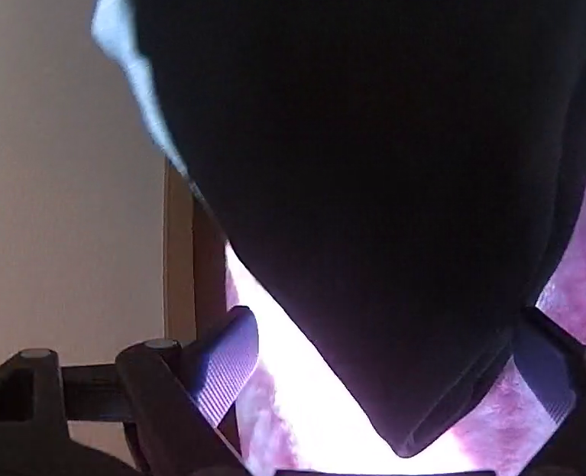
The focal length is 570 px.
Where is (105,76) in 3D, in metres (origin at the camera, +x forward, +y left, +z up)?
(1.273, 0.459, 0.371)

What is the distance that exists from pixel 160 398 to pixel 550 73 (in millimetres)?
100

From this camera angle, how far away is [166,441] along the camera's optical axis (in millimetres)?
76

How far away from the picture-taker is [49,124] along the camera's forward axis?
112.1 centimetres

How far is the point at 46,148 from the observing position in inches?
43.37

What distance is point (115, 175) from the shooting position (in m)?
1.216

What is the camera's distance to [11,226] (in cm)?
98.9

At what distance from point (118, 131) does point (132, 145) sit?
4.7 centimetres

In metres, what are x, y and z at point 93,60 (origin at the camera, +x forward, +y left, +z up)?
(1.260, 0.488, 0.406)

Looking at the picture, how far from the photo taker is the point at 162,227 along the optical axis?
1.267 metres

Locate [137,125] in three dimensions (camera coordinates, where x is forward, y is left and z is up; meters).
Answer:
(1.307, 0.374, 0.258)

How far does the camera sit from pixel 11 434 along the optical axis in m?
0.073

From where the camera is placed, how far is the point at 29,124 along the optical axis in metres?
1.083

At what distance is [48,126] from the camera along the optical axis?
1.120 metres
